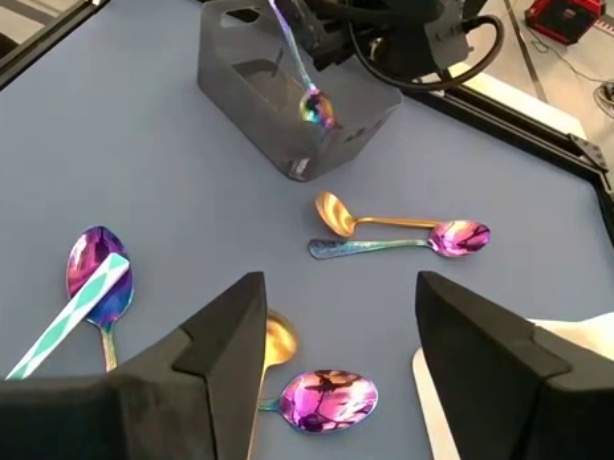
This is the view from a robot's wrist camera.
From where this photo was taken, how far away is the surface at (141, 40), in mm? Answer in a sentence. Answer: In this image, the depth of the surface at (141, 40) is roughly 483 millimetres.
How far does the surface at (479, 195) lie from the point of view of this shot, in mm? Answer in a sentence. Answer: By my estimate, the surface at (479, 195) is 548 millimetres from the camera.
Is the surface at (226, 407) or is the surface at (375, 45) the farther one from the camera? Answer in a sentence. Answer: Of the surface at (226, 407) and the surface at (375, 45), the camera is farther from the surface at (375, 45).
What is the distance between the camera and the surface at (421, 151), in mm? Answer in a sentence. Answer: The z-distance from the camera to the surface at (421, 151) is 557 millimetres.
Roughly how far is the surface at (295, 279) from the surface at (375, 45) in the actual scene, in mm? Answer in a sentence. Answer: The direct distance between the surface at (295, 279) and the surface at (375, 45) works out to 202 millimetres.
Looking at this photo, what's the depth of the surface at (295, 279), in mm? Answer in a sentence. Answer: The camera's distance to the surface at (295, 279) comes out to 368 millimetres.
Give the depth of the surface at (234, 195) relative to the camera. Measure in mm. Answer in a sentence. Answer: From the viewpoint of this photo, the surface at (234, 195) is 398 millimetres away.
